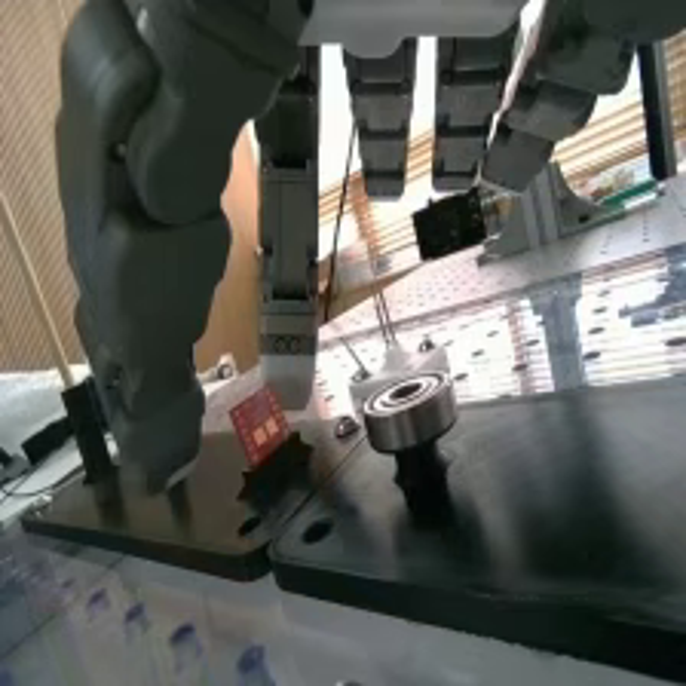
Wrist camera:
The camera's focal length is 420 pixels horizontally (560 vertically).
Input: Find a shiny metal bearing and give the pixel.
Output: <411, 411>
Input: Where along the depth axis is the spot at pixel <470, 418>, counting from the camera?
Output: 12.7 cm.
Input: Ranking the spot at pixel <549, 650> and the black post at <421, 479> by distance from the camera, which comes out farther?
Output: The black post at <421, 479>.
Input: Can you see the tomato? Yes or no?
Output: No.
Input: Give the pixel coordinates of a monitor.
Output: I can't see the monitor here.
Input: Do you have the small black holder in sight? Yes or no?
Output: Yes.
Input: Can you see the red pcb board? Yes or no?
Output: Yes.
